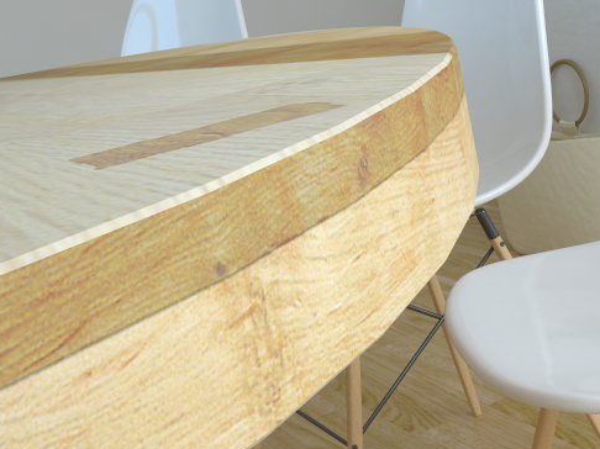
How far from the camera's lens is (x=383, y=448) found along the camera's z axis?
72.9 inches

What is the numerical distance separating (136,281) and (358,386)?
1172mm

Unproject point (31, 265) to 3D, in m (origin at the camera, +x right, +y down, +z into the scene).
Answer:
(-0.05, 0.01, 0.23)

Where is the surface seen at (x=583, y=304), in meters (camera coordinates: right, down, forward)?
(0.25, 0.07, 0.95)

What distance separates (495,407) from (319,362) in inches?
65.6

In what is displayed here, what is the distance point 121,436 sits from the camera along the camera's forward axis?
0.24m

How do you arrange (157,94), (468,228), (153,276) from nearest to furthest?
(153,276)
(157,94)
(468,228)

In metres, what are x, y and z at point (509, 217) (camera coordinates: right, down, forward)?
(0.54, -0.02, 2.79)

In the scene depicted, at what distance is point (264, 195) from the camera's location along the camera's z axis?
288 mm

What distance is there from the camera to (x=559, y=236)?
2.60 meters

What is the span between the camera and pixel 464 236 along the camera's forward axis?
312 centimetres

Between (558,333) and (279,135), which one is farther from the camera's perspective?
(558,333)

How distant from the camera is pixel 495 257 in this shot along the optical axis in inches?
112

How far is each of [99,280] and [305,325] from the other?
3.0 inches

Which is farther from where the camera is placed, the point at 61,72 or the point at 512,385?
the point at 61,72

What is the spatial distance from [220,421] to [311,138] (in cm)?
9

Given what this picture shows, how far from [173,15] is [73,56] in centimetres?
237

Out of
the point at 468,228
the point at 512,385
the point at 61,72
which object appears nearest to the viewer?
the point at 512,385

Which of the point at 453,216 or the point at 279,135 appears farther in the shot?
the point at 453,216

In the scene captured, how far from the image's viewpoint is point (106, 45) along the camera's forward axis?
465 cm

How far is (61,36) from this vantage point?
4570mm

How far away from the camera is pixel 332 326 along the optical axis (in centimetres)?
31

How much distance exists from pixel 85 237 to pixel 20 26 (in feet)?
14.7
